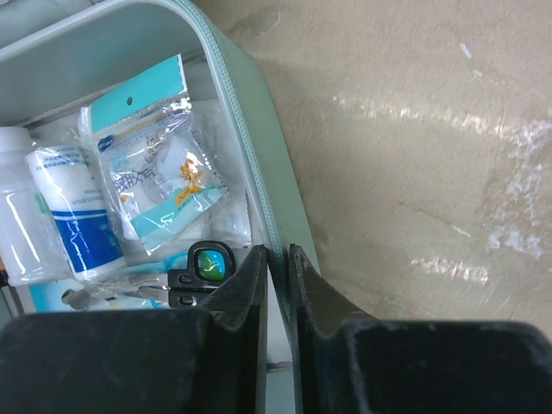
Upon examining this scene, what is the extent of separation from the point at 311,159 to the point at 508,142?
0.108m

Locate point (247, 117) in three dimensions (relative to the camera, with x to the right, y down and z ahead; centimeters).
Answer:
(-1.4, -3.8, 13.7)

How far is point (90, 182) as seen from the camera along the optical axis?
0.697 ft

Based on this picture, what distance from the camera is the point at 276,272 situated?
137 millimetres

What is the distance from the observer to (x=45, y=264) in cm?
22.5

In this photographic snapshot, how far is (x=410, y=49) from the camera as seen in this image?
184mm

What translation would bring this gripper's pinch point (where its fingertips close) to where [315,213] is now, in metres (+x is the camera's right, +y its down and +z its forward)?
(0.022, -0.017, 0.064)

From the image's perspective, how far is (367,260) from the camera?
211 millimetres

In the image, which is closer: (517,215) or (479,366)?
(479,366)

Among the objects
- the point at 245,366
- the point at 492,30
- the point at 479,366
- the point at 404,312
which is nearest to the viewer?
the point at 479,366

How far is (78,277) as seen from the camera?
0.209 metres

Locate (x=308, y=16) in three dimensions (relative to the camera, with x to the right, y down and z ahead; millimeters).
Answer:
(15, -112, 193)

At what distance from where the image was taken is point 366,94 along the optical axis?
7.63 inches

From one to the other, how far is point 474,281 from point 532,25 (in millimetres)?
140

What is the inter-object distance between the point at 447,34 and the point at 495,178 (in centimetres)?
8.2

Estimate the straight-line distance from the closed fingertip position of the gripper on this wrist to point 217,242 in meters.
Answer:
0.066

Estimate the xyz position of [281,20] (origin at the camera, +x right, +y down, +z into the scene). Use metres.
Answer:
(-0.001, -0.112, 0.196)

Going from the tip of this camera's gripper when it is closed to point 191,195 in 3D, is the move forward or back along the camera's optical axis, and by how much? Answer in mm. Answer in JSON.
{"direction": "forward", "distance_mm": 43}

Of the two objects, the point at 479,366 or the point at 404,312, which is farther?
the point at 404,312

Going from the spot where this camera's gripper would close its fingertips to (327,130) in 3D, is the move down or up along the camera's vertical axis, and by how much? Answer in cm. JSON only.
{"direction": "up", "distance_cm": 6.7}

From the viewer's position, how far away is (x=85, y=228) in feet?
0.684

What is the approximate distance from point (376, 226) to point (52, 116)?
230 millimetres

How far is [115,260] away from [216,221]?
71 millimetres

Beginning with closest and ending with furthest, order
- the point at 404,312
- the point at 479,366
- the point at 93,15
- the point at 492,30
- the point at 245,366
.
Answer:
the point at 479,366 → the point at 245,366 → the point at 93,15 → the point at 492,30 → the point at 404,312

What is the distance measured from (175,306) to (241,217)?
7.0 cm

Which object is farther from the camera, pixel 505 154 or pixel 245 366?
pixel 505 154

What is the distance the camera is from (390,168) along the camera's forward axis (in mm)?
198
